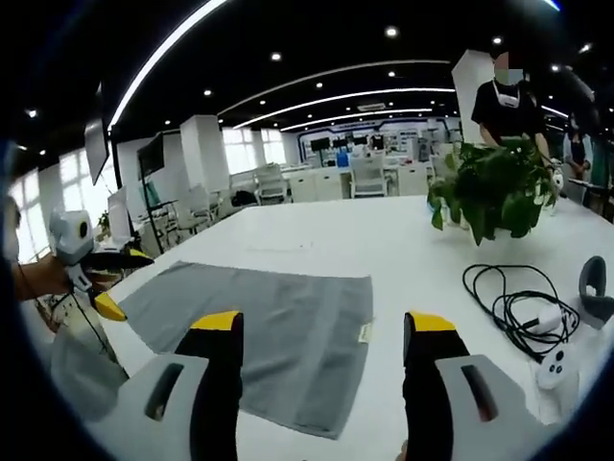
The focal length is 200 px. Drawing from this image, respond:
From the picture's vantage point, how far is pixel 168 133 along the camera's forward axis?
148.58 inches

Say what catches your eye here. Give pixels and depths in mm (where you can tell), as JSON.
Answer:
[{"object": "person", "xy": [509, 100]}, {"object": "plant", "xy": [494, 192]}, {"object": "towel", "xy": [269, 330], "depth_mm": 323}, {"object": "cable", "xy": [513, 303]}, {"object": "desk", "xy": [403, 240], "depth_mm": 571}]

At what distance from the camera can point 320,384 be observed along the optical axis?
0.213m

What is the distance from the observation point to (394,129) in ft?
18.100

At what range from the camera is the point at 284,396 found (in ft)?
0.649

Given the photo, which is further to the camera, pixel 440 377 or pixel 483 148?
pixel 483 148

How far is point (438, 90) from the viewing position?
358.8cm

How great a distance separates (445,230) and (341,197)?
235.0cm

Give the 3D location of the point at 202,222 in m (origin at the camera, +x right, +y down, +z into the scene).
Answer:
(-1.899, -0.038, 2.998)

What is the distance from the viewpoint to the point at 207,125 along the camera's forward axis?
3.972 meters

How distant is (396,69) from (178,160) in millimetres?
5644

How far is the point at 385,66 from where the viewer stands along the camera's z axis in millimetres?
3146

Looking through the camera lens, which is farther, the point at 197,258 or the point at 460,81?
the point at 460,81

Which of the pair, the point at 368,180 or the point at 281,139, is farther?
the point at 281,139

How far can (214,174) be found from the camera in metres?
4.248

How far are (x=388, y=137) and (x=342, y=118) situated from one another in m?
1.505

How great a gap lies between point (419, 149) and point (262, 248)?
3311 mm

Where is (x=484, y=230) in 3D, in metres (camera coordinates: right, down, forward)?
(0.348, 0.011, 0.318)
